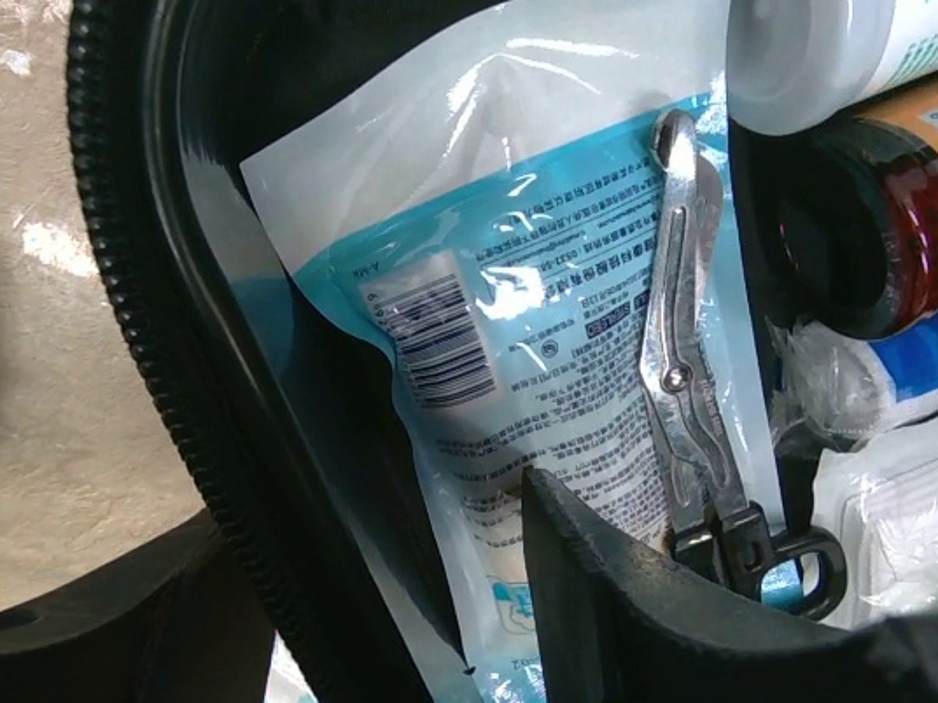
(1) is the blue-white pouch at (461,212) more right than the gripper fingers
Yes or no?
Solution: Yes.
(2) How far to the left or right of where the gripper is pointing is the white bottle at (839,20)?
Solution: Approximately 7.1 cm right.
(3) How far is the white bottle at (839,20) in front of your fingers, counting only the direction they point?
Solution: 3.1 cm.
